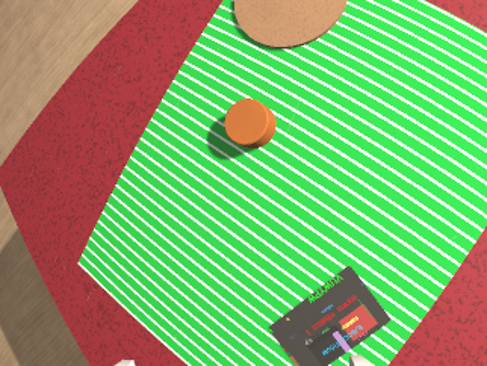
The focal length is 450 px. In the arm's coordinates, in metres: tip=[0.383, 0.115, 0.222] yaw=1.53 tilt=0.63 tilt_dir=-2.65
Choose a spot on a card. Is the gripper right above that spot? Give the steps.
Card: pixel (328, 322)
Going straight down, the gripper lands at: (352, 283)
Gap right in the picture ≈ -0.019 m
Gap up in the picture ≈ -0.031 m
Picture right, in the arm's axes = (cos(yaw), sin(yaw)) = (cos(1.53), sin(1.53)) = (0.041, 0.999)
Picture up, in the arm's axes = (-sin(yaw), cos(yaw)) = (-0.999, 0.041)
Move = gap right × picture right + gap up × picture up = -0.019 × (0.041, 0.999) + (-0.031) × (-0.999, 0.041) = (0.030, -0.020) m
New position = tip + move = (0.383, 0.115) + (0.030, -0.020) = (0.413, 0.095) m
Distance to move = √(0.030² + (-0.020)²) = 0.036 m
Lined up (within 0.02 m)? 0.036 ≥ 0.02, so no
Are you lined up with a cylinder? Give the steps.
Cylinder: pixel (250, 123)
Going straight down, the gripper lands at: (352, 283)
Gap right in the picture ≈ -0.072 m
Gap up in the picture ≈ 0.128 m
Picture right, in the arm's axes = (cos(yaw), sin(yaw)) = (cos(1.53), sin(1.53)) = (0.041, 0.999)
Picture up, in the arm's axes = (-sin(yaw), cos(yaw)) = (-0.999, 0.041)
Move = gap right × picture right + gap up × picture up = -0.072 × (0.041, 0.999) + 0.128 × (-0.999, 0.041) = (-0.131, -0.067) m
New position = tip + move = (0.383, 0.115) + (-0.131, -0.067) = (0.252, 0.048) m
Distance to move = √((-0.131)² + (-0.067)²) = 0.147 m
Lined up (within 0.02 m)? 0.147 ≥ 0.02, so no
